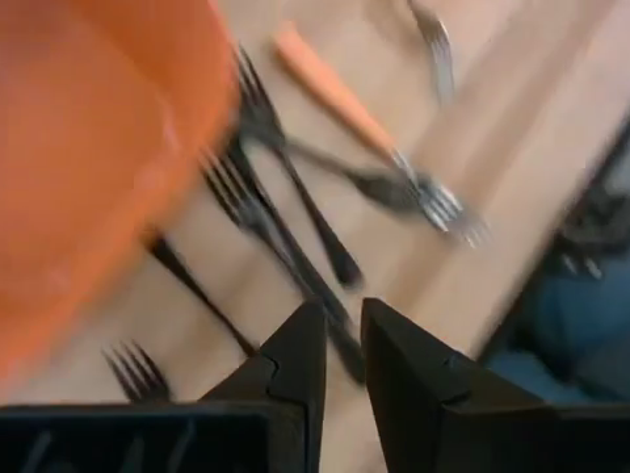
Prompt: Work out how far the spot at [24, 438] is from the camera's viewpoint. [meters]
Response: 0.034 meters, roughly.

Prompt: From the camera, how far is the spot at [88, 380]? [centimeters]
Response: I'd estimate 25.4 centimeters.

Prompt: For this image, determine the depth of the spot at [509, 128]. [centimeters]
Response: I'd estimate 34.2 centimeters.

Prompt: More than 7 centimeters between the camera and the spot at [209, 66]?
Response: Yes.

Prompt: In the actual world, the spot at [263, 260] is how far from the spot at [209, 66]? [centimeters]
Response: Roughly 14.8 centimeters in a straight line.

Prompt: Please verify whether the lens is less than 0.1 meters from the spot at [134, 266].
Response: No.

